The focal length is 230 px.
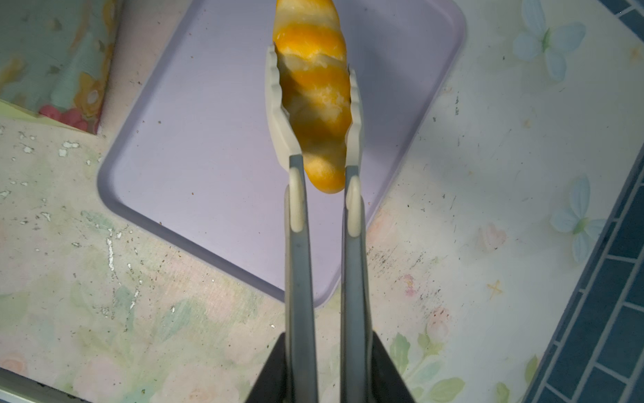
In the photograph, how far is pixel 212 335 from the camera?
26.4 centimetres

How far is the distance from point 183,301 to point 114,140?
17.1cm

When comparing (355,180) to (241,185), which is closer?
(355,180)

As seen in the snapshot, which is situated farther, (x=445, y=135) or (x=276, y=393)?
(x=445, y=135)

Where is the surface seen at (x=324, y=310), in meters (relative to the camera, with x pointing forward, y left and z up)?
(0.279, -0.003, -0.125)

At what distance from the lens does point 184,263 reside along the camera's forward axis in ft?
0.850

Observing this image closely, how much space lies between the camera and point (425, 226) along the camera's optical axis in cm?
29.6

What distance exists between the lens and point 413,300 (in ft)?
0.968

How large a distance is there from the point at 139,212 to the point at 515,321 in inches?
19.32

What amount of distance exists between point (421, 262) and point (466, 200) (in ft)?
0.317

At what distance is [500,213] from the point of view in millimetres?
310

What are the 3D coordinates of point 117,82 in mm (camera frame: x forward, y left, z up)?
(250, 212, 114)

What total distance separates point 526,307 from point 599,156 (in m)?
0.229

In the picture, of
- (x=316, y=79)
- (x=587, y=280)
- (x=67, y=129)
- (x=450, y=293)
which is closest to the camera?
(x=316, y=79)

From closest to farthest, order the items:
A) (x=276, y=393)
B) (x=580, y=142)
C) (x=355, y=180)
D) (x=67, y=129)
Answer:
(x=276, y=393) → (x=355, y=180) → (x=67, y=129) → (x=580, y=142)

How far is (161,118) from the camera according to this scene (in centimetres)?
25.2

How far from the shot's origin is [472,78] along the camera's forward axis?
301mm

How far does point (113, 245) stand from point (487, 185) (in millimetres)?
448

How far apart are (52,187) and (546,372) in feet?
2.338

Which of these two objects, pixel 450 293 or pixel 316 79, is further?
pixel 450 293

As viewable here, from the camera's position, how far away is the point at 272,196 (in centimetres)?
26.6

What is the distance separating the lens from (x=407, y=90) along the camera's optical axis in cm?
28.7

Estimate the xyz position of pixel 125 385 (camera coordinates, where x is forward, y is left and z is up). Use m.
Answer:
(0.254, 0.218, -0.190)
